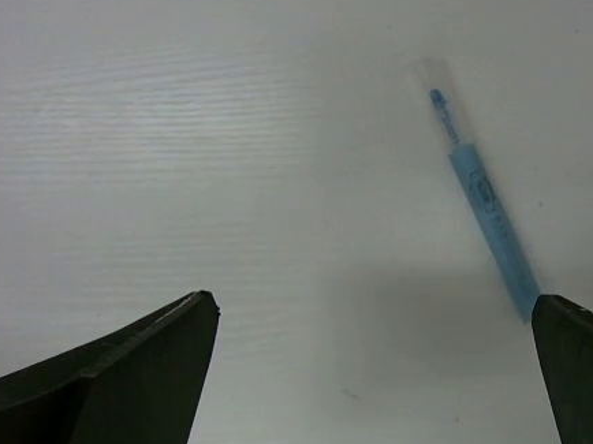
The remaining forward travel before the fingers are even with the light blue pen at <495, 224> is 69 mm.
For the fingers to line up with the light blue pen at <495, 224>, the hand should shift 52 mm to the right.
